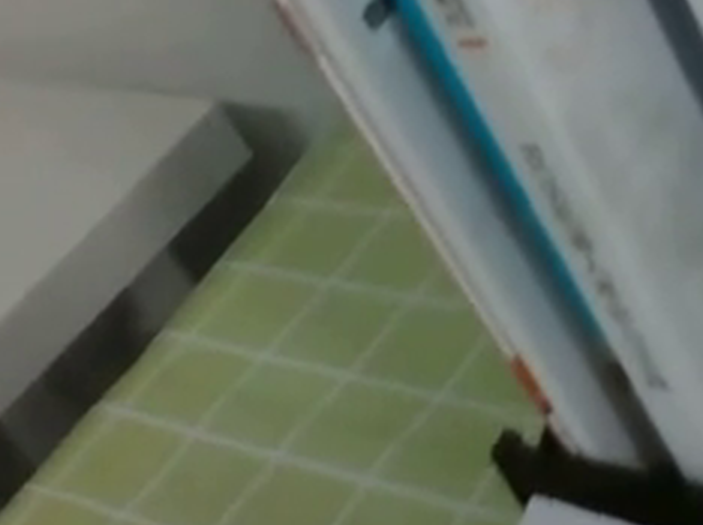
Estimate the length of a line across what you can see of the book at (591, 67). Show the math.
Real span: about 3.9 cm
Edge pixels: (484, 121), (666, 30)
Span in the image = sqrt((666 - 484)^2 + (121 - 30)^2) = 203 px
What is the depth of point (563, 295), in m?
0.372
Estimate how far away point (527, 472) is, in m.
0.403
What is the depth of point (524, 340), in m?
0.375
